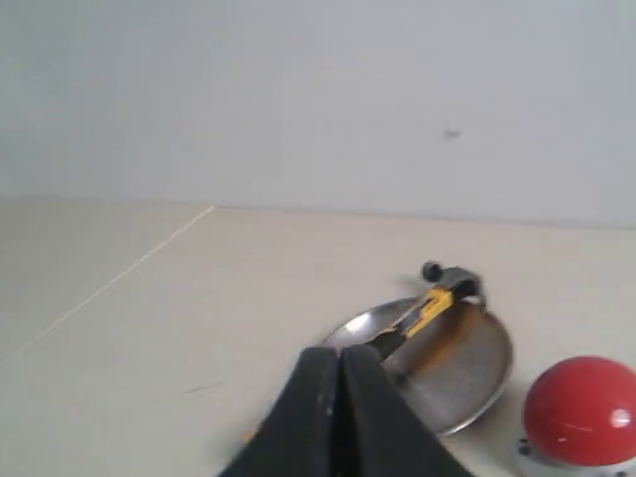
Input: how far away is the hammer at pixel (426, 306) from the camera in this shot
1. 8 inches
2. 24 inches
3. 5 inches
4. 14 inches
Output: 2. 24 inches
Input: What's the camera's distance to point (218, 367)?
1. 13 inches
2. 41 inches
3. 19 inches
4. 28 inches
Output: 4. 28 inches
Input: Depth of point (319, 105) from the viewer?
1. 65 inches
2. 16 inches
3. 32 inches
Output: 3. 32 inches
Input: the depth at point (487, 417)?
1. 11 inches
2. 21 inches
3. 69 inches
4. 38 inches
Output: 2. 21 inches
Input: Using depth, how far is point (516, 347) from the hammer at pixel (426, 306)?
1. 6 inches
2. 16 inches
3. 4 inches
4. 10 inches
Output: 3. 4 inches
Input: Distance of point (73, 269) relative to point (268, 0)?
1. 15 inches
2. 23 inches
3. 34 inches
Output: 2. 23 inches
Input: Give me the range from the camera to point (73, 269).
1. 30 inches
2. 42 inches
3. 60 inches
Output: 2. 42 inches
